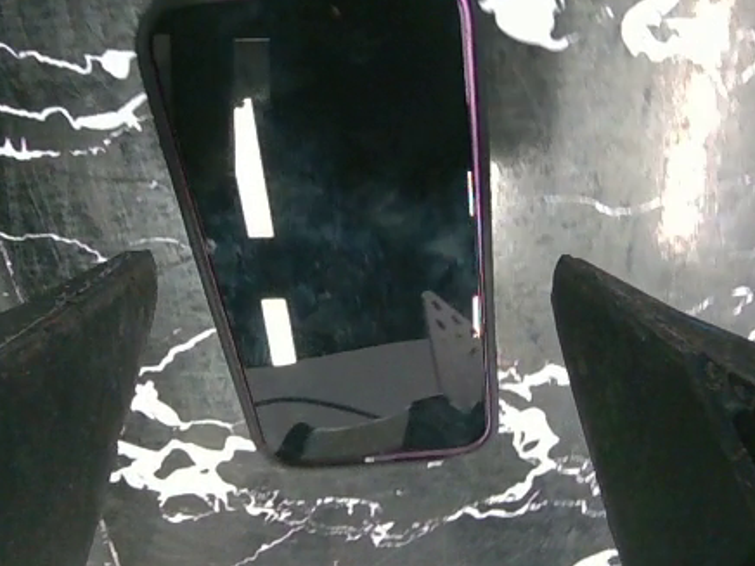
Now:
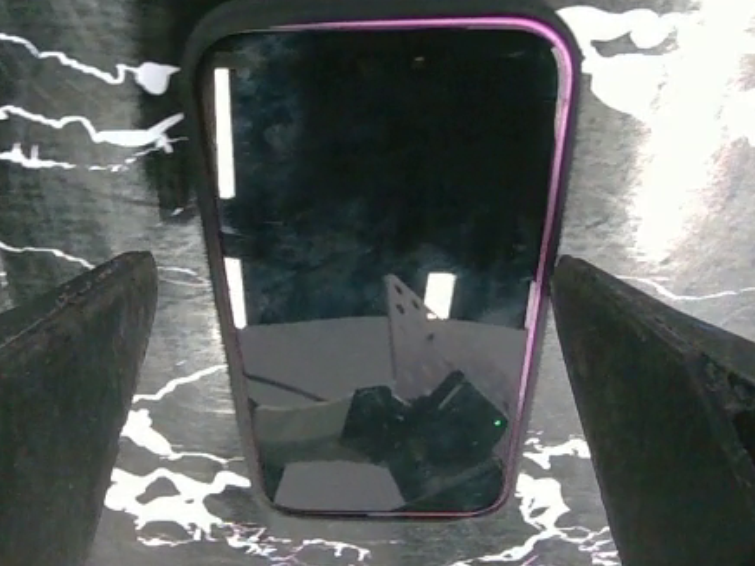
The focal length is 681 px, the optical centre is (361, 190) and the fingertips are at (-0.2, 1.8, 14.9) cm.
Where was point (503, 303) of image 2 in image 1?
[450, 229]
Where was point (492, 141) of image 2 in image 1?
[412, 78]
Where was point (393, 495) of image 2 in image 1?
[387, 437]
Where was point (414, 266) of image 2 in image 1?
[364, 203]
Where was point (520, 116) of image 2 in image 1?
[433, 53]
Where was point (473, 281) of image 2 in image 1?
[419, 211]
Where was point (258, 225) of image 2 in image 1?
[220, 178]
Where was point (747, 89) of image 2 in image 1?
[633, 7]
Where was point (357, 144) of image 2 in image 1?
[293, 92]
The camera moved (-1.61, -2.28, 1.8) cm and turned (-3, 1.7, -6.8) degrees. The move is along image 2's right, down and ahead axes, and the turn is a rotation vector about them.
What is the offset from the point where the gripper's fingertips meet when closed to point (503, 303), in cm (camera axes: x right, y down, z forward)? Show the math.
In image 1: (450, 229)
Lens distortion: small
Corrected for the turn = (450, 229) rotated by (3, -1.7, 6.8) degrees = (426, 202)
Parallax in y = 202 - 303 = -101 px
Pixels from centre = 202 - 190 = 12 px
Depth = (focal length * move down - pixels from centre * move ahead) / parallax = (681 * (-2.28) - 12 * 1.8) / (-101) = (-1552.68 - 21.6) / (-101) = -1574.28 / (-101) = 15.6 cm
Right of the camera = (x - centre x) * depth / focal length = (503 - 361) * 15.6 / 681 = 3.3 cm
Down from the camera = (y - centre y) * depth / focal length = (303 - 190) * 15.6 / 681 = 2.6 cm
From the fingertips = (right, down, depth) - fingertips = (3.3, 2.6, 15.6) - (-0.2, 1.8, 14.9) = (3.5, 0.8, 0.7) cm
Between the fingers? maybe
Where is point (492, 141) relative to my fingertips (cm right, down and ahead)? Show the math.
In image 1: (412, 78)
Lens distortion: small
Corrected for the turn = (412, 78) rotated by (3, -1.7, 6.8) degrees = (407, 47)
Parallax in y = 47 - 141 = -94 px
Pixels from centre = 47 - 190 = -143 px
Depth = (focal length * move down - pixels from centre * move ahead) / parallax = (681 * (-2.28) - (-143) * 1.8) / (-94) = (-1552.68 - (-257.4)) / (-94) = -1295.28 / (-94) = 13.8 cm
Right of the camera = (x - centre x) * depth / focal length = (492 - 361) * 13.8 / 681 = 2.7 cm
Down from the camera = (y - centre y) * depth / focal length = (141 - 190) * 13.8 / 681 = -1.0 cm
From the fingertips = (right, down, depth) - fingertips = (2.7, -1.0, 13.8) - (-0.2, 1.8, 14.9) = (2.9, -2.8, -1.1) cm
Between the fingers? no
